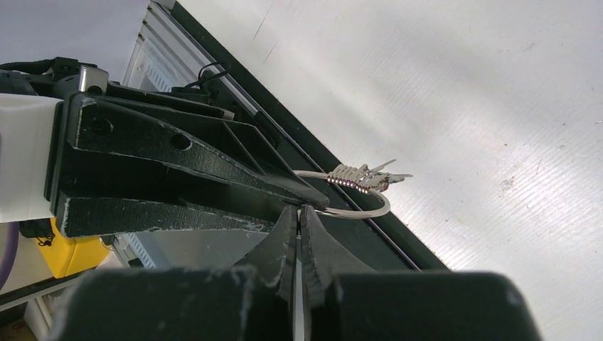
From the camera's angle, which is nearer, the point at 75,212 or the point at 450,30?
the point at 75,212

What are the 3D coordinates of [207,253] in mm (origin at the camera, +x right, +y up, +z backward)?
(-184, -157, -594)

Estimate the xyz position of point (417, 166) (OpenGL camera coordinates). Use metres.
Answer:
(0.140, 0.008, -0.372)

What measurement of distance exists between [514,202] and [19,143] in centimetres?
40.2

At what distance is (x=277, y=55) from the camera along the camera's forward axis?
456 millimetres

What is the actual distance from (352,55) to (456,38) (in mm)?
122

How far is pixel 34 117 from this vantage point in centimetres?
13.5

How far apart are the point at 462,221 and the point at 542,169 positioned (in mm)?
94

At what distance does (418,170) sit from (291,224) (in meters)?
0.297

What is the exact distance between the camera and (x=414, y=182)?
37.6 centimetres

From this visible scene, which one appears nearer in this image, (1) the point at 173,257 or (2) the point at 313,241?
(2) the point at 313,241

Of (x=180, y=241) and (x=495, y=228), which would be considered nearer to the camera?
(x=495, y=228)

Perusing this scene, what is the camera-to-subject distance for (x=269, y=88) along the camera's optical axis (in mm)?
471

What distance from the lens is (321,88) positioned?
42.5cm

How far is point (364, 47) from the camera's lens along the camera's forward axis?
38.8cm

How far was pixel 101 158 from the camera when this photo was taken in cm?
14.9

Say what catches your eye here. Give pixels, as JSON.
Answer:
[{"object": "thin silver keyring", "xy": [377, 208]}]

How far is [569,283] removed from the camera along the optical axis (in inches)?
12.13
